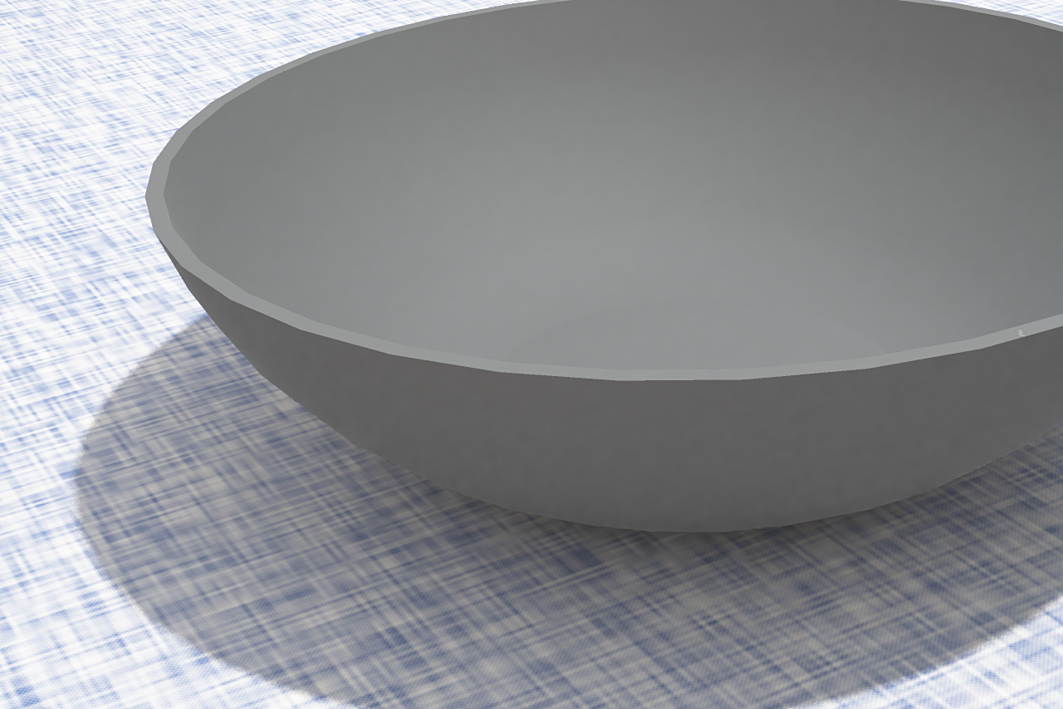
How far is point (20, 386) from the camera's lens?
37.3 centimetres

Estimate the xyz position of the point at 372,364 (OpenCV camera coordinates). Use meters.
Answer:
(-0.022, 0.001, 0.262)

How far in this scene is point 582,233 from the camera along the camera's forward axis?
15.59 inches

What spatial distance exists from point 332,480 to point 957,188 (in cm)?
13.8

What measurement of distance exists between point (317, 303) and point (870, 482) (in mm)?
122

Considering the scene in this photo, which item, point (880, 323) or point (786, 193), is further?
point (786, 193)

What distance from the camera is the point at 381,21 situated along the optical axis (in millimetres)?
584

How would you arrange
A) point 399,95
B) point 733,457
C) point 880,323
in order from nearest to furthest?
1. point 733,457
2. point 880,323
3. point 399,95

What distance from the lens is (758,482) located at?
0.867 feet

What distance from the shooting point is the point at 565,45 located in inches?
15.97

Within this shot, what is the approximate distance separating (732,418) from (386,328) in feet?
0.402

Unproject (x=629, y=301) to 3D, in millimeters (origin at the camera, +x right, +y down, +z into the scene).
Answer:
(19, -10, 383)

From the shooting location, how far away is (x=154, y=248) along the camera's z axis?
1.416ft

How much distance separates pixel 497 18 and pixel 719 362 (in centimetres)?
9.4

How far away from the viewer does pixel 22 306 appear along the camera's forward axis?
1.334 ft

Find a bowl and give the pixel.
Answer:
[648, 250]

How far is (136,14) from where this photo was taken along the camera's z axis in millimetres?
605

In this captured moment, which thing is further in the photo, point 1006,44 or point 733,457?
point 1006,44
